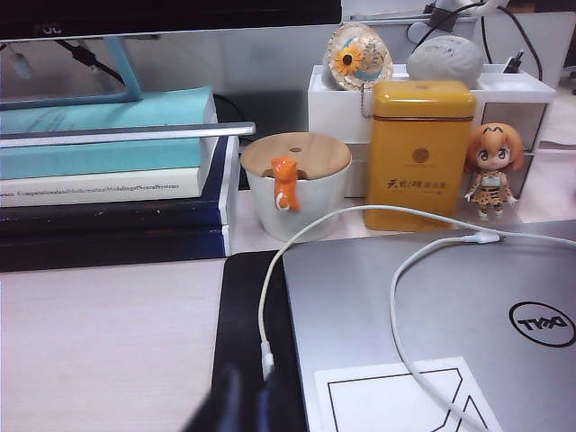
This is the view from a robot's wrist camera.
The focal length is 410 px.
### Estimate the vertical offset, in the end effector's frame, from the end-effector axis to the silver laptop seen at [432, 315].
You'd move 13.0 cm down.

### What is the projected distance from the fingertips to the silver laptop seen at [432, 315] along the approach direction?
Approximately 15.0 cm.

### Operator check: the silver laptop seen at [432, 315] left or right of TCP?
Right, as far as I can tell.

